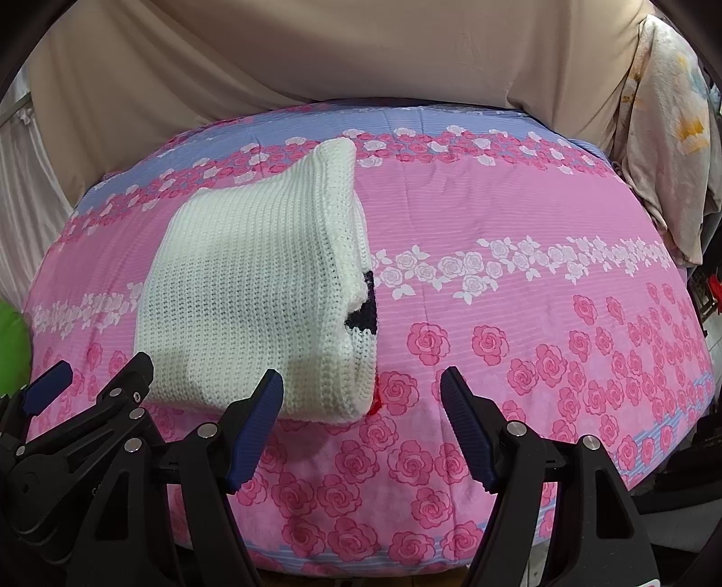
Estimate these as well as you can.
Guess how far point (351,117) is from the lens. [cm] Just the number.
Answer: 49.3
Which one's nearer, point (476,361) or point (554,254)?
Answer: point (476,361)
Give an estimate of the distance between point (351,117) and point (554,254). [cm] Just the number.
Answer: 46.8
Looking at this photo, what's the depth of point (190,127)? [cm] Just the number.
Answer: 49.0
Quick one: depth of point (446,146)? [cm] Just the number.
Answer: 41.4
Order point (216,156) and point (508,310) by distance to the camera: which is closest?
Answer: point (508,310)
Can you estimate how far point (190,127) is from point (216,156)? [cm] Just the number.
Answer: 21.8
